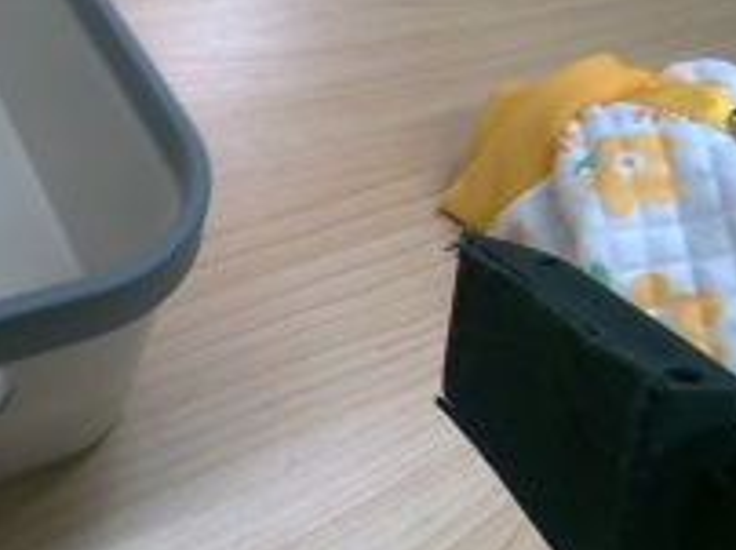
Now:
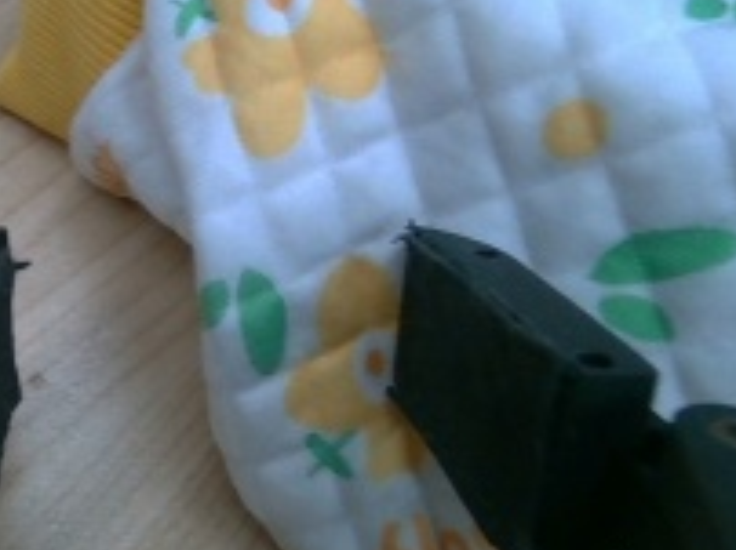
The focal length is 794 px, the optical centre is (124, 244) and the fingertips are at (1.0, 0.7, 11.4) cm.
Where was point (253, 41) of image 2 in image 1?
[613, 176]
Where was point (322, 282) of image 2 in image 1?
[634, 277]
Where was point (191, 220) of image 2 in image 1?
[575, 239]
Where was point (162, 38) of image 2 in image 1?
[565, 175]
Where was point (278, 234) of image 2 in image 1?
[613, 250]
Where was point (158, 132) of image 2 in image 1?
[554, 215]
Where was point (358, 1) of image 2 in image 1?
[666, 168]
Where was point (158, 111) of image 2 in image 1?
[558, 204]
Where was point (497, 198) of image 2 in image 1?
[727, 254]
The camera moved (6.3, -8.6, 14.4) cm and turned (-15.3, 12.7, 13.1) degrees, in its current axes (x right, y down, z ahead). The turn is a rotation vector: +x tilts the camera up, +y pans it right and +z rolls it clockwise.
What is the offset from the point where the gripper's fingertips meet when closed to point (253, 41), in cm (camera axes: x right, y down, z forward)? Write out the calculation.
In image 1: (613, 176)
Lens distortion: small
Without the rotation = (613, 176) rotated by (15.3, -12.7, -13.1) degrees = (373, -118)
Parallax in y = -118 - 41 = -159 px
Pixels from centre = -118 - 244 = -362 px
Depth = (focal length · move down - pixels from centre · move ahead) / parallax = (794 · (-8.6) - (-362) · 14.4) / (-159) = (-6828.4 - (-5212.8)) / (-159) = -1615.6 / (-159) = 10.2 cm
Right of the camera = (x - centre x) · depth / focal length = (253 - 124) · 10.2 / 794 = 1.7 cm
Down from the camera = (y - centre y) · depth / focal length = (41 - 244) · 10.2 / 794 = -2.6 cm
From the fingertips = (right, down, depth) - fingertips = (1.7, -2.6, 10.2) - (1.0, 0.7, 11.4) = (0.7, -3.3, -1.2) cm
If I closed now, would that point be between the fingertips? no
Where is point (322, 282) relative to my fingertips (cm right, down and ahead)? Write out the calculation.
In image 1: (634, 277)
Lens distortion: small
Without the rotation = (634, 277) rotated by (15.3, -12.7, -13.1) degrees = (400, -20)
Parallax in y = -20 - 282 = -302 px
Pixels from centre = -20 - 244 = -264 px
Depth = (focal length · move down - pixels from centre · move ahead) / parallax = (794 · (-8.6) - (-264) · 14.4) / (-302) = (-6828.4 - (-3801.6)) / (-302) = -3026.8 / (-302) = 10.0 cm
Right of the camera = (x - centre x) · depth / focal length = (322 - 124) · 10.0 / 794 = 2.5 cm
Down from the camera = (y - centre y) · depth / focal length = (282 - 244) · 10.0 / 794 = 0.5 cm
From the fingertips = (right, down, depth) - fingertips = (2.5, 0.5, 10.0) - (1.0, 0.7, 11.4) = (1.5, -0.2, -1.4) cm
If I closed now, would that point be between the fingertips? yes
